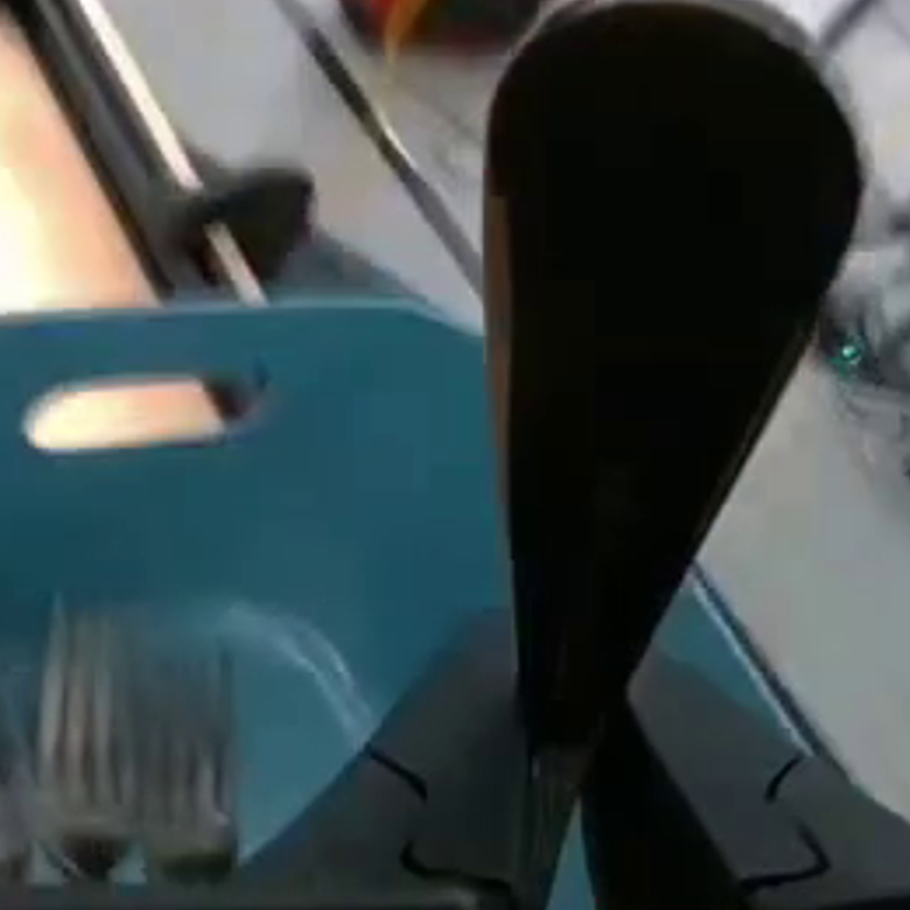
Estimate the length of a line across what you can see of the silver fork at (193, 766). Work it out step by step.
Physical size ≈ 2.4 cm
Edges: (141, 769), (232, 765)
Size in the image = sqrt((232 - 141)^2 + (769 - 765)^2) = 91 px
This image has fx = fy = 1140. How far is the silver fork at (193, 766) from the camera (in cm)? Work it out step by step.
Depth = focal length * physical size / size in the image = 1140 * 2.4 / 91 = 30.1 cm
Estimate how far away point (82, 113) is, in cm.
44.2
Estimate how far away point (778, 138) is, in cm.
4.8
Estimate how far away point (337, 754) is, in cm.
32.7
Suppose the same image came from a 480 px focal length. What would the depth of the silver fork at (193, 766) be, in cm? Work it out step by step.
Depth = focal length * physical size / size in the image = 480 * 2.4 / 91 = 12.7 cm
